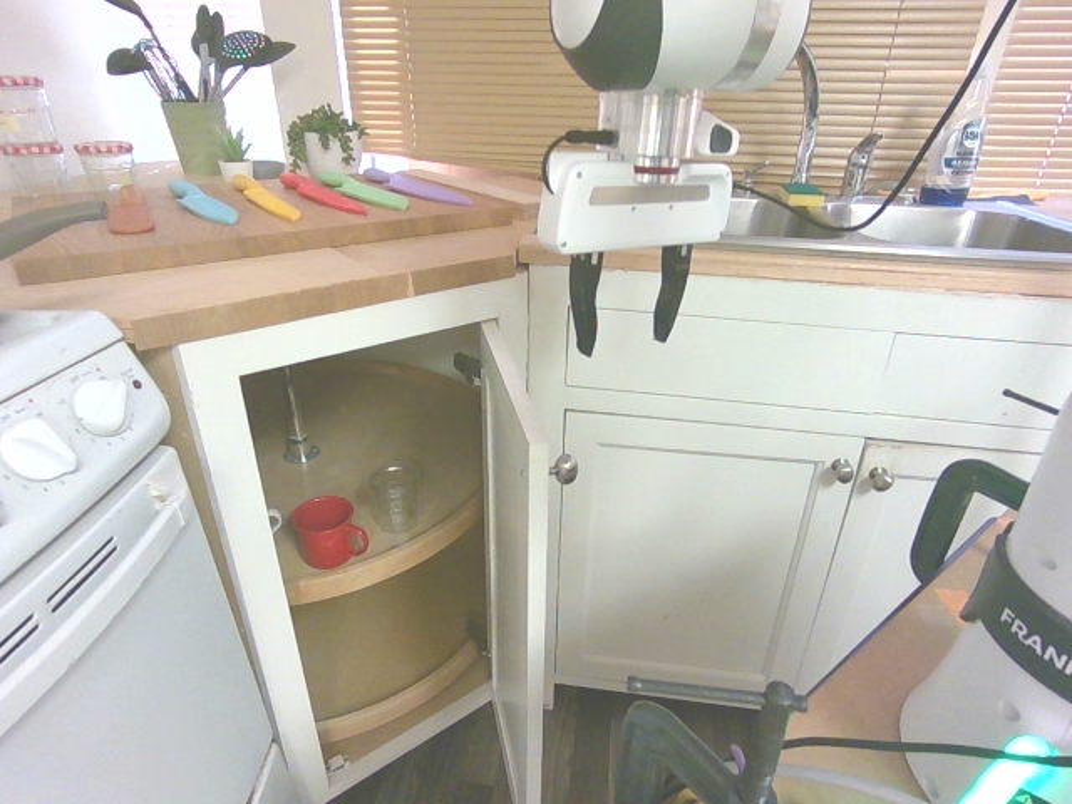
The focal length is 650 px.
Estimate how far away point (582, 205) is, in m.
0.533
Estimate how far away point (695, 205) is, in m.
0.600
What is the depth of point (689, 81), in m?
0.442
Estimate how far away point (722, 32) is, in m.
0.412
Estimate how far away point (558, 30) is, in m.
0.421
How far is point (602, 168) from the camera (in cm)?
53.0
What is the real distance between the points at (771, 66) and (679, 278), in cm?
21.7
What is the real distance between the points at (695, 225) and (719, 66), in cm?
18.7
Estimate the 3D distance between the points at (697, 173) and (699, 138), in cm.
4.0
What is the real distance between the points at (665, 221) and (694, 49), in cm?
18.5
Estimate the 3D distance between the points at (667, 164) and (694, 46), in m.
0.141
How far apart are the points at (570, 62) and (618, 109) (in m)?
0.104
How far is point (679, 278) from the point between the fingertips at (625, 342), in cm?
7.9
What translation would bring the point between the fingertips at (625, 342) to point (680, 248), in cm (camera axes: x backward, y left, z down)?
2.2, -4.9, -8.7
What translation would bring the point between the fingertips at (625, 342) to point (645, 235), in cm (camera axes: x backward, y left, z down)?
6.0, -1.0, -9.0
